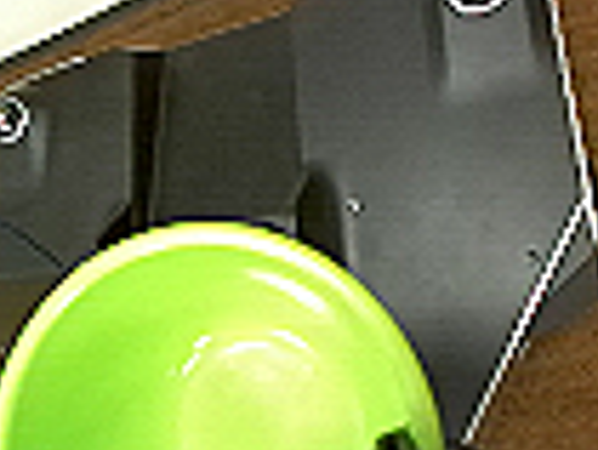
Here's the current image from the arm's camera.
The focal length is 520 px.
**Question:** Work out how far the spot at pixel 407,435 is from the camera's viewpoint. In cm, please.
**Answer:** approximately 12 centimetres

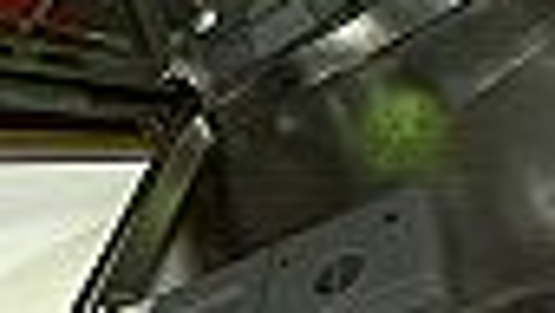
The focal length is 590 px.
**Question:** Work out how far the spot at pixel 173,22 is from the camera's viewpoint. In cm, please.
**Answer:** approximately 76 centimetres

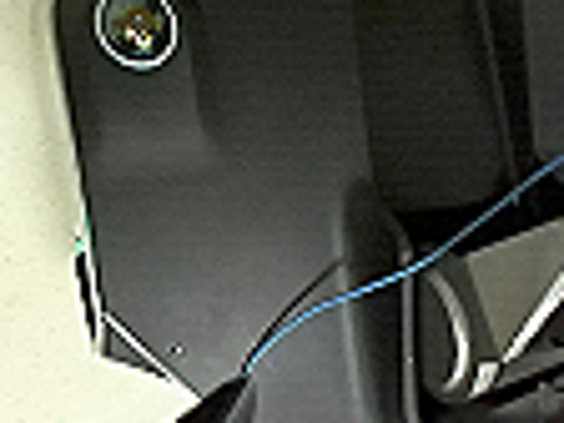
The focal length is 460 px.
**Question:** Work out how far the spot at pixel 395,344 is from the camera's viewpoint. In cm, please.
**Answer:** approximately 38 centimetres

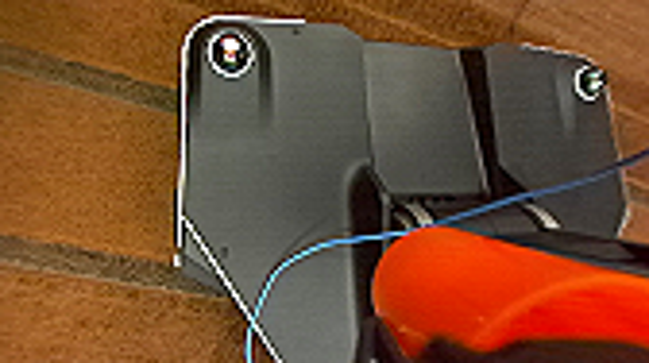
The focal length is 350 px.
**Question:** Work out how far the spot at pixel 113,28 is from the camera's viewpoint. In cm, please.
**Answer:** approximately 65 centimetres

